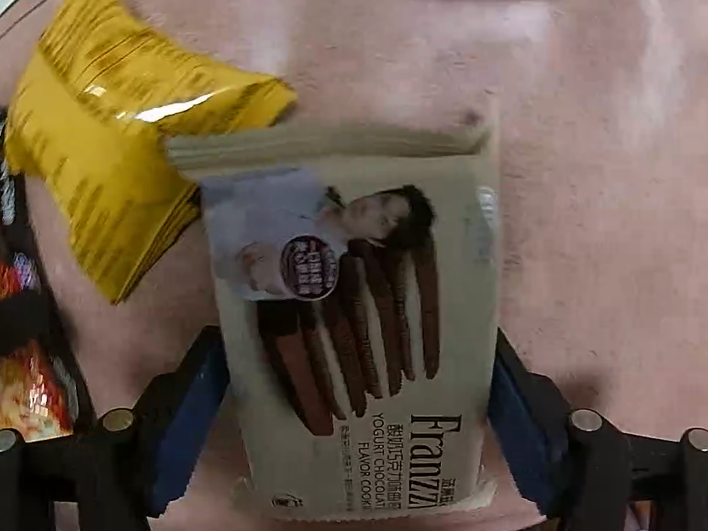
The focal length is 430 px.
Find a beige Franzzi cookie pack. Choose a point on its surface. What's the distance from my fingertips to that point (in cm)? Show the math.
Where the fingertips would meet: at (358, 339), depth: about 12.9 cm
Beige Franzzi cookie pack: at (355, 247), depth: about 8.7 cm
Forward = object depth - fingertip depth = 8.7 - 12.9 = -4.2 cm
Right of the fingertips: about -0.1 cm
Down from the fingertips: about -3.1 cm
Distance = sqrt(forward^2 + right^2 + down^2) = sqrt((-4.2)^2 + (-0.1)^2 + (-3.1)^2) = 5.2 cm
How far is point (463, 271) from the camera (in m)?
0.09
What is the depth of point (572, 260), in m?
0.12
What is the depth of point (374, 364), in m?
0.09
